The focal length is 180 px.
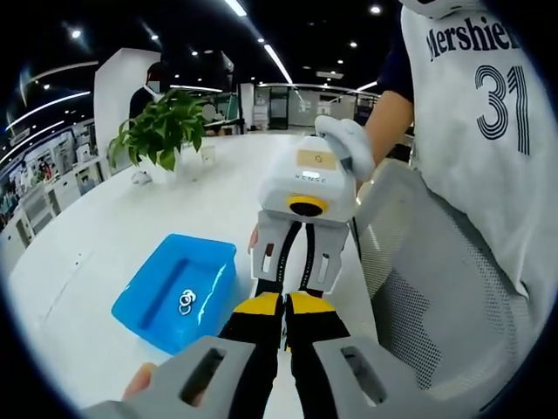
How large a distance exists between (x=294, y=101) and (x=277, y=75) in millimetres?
1064

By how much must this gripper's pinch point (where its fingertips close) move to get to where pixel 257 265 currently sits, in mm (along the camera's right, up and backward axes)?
(-26, 8, -47)

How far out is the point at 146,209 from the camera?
42.3cm

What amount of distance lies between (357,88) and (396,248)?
6.681 metres

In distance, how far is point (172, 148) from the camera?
1.613 ft

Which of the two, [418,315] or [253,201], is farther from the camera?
[253,201]

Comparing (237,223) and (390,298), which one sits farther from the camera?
(237,223)

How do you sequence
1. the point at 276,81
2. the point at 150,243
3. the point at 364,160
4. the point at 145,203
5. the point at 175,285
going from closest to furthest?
the point at 364,160
the point at 175,285
the point at 150,243
the point at 145,203
the point at 276,81

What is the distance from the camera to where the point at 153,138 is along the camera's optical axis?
0.443 metres

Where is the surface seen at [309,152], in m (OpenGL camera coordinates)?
(0.019, 0.041, -0.123)

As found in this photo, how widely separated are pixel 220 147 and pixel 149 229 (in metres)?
0.872

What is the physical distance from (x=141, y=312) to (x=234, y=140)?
1.348 metres

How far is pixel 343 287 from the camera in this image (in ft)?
0.802

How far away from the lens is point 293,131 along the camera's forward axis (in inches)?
221.25

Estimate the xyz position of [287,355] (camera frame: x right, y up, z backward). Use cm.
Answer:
(0.6, -16.1, -15.9)

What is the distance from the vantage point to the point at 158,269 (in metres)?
0.218

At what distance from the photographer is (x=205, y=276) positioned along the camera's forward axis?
25.1 cm

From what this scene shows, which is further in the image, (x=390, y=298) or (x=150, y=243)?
(x=150, y=243)

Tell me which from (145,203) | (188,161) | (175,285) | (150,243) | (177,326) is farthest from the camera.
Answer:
(188,161)

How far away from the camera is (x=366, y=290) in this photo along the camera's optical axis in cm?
23.5

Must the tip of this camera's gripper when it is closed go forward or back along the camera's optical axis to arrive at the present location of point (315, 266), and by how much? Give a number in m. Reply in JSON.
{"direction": "forward", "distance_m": 0.040}

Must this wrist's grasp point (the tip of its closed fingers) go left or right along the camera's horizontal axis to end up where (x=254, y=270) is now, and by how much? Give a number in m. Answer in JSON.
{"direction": "left", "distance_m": 0.029}

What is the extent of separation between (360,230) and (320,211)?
0.280 metres

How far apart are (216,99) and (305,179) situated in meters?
6.363

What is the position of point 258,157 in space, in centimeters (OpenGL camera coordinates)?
(-11.4, 25.7, -86.2)

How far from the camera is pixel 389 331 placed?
7.92 inches

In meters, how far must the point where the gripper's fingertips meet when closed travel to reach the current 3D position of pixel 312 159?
0.095
